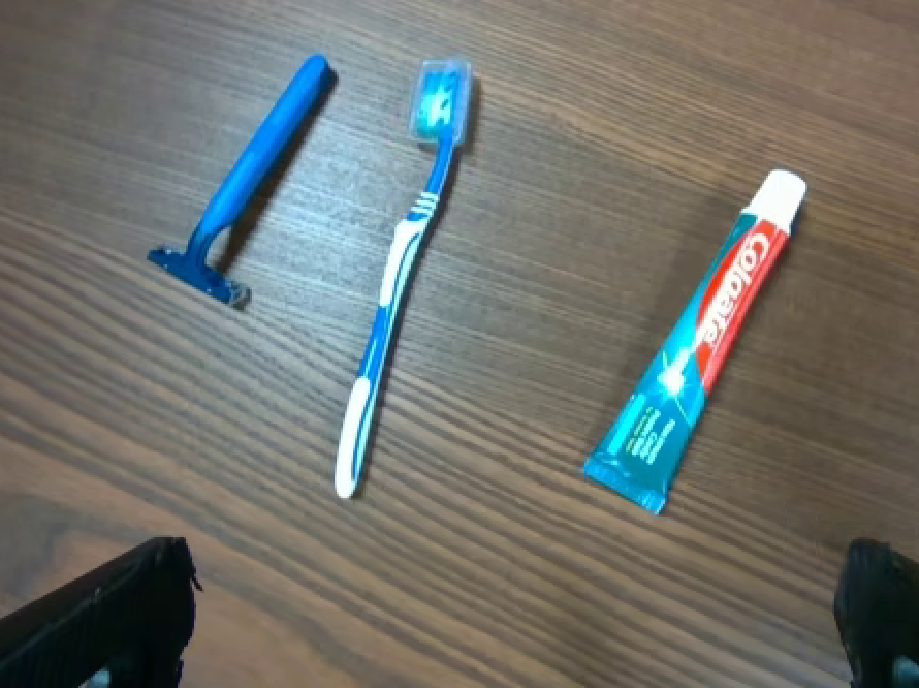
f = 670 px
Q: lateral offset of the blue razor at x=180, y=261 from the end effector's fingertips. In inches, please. left by 5.5 in
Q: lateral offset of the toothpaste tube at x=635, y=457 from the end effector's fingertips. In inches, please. right by 1.8 in
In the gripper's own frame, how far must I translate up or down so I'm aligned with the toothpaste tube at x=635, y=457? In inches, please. down by 3.5 in
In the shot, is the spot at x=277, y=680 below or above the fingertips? below
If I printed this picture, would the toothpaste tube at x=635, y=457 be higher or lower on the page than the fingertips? higher
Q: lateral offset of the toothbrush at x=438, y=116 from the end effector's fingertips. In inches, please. left by 1.3 in
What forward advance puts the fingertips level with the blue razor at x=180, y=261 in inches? roughly 7.6 in
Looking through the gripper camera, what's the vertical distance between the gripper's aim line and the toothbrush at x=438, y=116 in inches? up by 1.2 in
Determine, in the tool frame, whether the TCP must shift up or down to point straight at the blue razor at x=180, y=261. down
